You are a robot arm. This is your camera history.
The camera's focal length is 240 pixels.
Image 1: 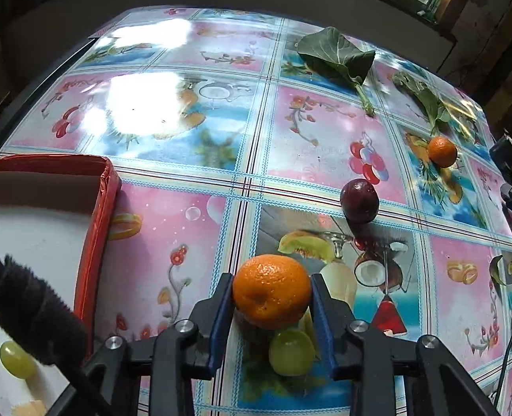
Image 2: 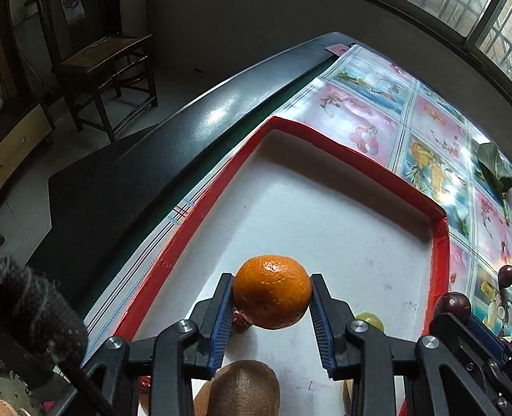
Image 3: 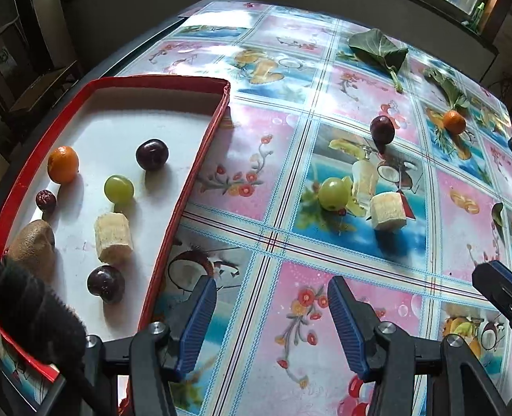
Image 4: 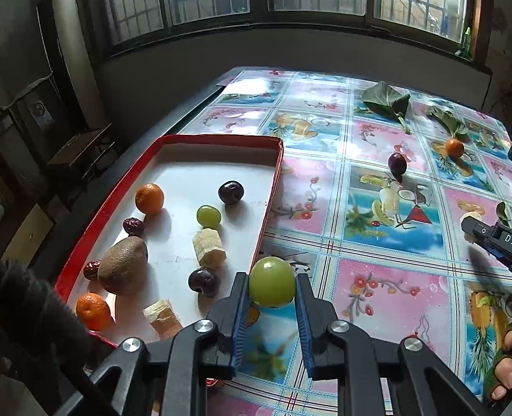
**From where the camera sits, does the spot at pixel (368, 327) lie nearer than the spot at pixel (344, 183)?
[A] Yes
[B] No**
A

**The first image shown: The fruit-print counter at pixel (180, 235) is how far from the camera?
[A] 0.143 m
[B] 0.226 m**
A

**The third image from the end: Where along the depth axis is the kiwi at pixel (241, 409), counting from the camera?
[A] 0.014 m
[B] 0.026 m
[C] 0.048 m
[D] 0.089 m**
D

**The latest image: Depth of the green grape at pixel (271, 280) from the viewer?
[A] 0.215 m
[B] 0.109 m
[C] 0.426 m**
B

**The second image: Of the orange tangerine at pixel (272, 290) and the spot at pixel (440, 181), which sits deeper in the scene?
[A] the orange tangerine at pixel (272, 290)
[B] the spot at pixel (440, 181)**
B

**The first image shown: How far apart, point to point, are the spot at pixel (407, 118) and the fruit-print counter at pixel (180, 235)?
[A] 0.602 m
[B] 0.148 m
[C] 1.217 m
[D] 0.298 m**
D

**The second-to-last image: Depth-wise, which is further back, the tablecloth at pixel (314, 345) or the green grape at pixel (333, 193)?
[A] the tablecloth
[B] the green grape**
B

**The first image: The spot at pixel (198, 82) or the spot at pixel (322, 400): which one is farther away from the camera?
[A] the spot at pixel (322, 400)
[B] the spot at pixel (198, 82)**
B

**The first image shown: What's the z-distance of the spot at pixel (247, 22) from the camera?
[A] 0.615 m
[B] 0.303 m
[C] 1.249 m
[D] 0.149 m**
B

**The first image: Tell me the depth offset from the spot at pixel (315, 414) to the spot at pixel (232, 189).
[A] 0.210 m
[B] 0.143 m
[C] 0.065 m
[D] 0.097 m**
C

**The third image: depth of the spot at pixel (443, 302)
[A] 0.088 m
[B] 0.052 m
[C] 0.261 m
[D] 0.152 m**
D

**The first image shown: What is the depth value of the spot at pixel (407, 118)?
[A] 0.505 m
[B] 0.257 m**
B

